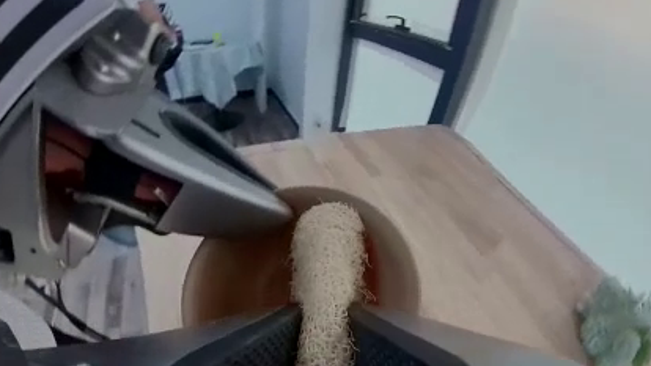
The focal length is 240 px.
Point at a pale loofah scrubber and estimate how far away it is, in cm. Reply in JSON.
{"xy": [324, 272], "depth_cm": 10.8}
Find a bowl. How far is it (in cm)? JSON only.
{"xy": [219, 289], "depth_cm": 12.4}
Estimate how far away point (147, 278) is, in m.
0.23
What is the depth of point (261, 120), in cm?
199.6
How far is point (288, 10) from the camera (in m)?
1.53
